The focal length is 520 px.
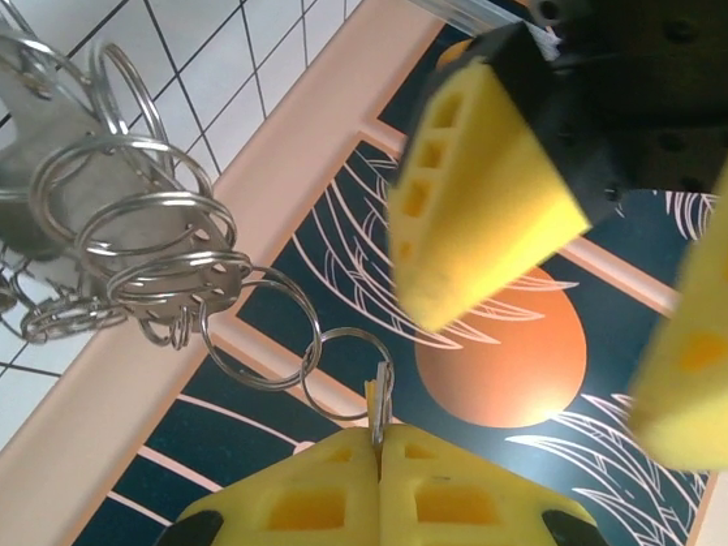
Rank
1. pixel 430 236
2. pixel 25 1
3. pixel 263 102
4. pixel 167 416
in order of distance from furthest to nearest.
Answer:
1. pixel 263 102
2. pixel 167 416
3. pixel 25 1
4. pixel 430 236

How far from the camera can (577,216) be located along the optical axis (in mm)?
143

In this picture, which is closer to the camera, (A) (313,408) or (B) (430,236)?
(B) (430,236)

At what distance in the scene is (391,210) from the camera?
5.36 inches

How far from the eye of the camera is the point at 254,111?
0.649 meters

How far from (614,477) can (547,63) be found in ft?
2.137

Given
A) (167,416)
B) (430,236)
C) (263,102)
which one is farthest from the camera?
(263,102)

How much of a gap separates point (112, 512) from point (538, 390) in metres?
0.528

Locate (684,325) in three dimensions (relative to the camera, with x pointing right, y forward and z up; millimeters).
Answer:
(40, 63, -6)

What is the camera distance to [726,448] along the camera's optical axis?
0.064 m

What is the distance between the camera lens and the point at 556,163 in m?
0.136

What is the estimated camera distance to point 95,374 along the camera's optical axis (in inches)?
24.41

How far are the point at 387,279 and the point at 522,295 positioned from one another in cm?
18.5

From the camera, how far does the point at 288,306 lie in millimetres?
665

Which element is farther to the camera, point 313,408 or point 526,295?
point 526,295

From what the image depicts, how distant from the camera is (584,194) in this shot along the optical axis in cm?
14.3

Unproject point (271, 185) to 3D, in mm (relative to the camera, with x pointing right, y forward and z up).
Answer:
(-128, 711, 121)

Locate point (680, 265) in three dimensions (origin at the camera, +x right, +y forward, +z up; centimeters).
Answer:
(45.2, 72.6, 1.1)

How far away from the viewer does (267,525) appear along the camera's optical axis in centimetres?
6.7

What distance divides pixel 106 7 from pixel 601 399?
2.214 ft

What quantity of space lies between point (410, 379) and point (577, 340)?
0.232 m

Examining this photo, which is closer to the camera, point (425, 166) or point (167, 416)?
point (425, 166)

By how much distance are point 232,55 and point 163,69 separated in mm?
107
